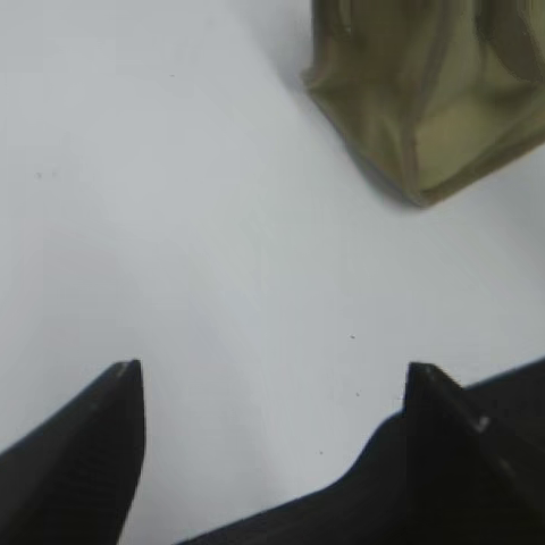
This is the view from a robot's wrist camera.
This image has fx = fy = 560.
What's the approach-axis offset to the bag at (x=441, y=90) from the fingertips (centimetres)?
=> approximately 24.0cm
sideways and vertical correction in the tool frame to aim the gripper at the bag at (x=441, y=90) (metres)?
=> right 0.100m and up 0.047m
